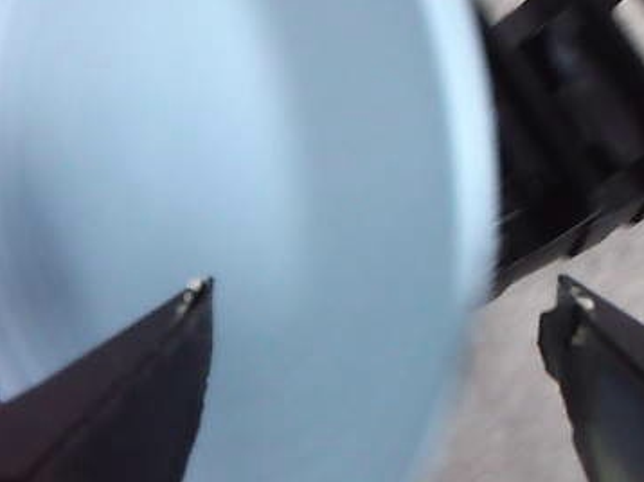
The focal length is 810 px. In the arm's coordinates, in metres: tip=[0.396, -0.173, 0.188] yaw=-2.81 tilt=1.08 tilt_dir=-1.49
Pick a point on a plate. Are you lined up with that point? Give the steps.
Plate: at (168, 49)
Spot straight below the gripper: (278, 413)
Gap right in the image ≈ -0.039 m
Gap up in the image ≈ 0.081 m
Image right, in the arm's axes = (cos(yaw), sin(yaw)) = (cos(-2.81), sin(-2.81)) = (-0.946, -0.326)
Image up, in the arm's axes = (-sin(yaw), cos(yaw)) = (0.326, -0.946)
Move = gap right × image right + gap up × image up = -0.039 × (-0.946, -0.326) + 0.081 × (0.326, -0.946) = (0.063, -0.064) m
Target = tip + move = (0.396, -0.173) + (0.063, -0.064) = (0.459, -0.237) m
Distance to move = √(0.063² + (-0.064)²) = 0.090 m
Lined up (within 0.02 m)? 0.090 ≥ 0.02, so no
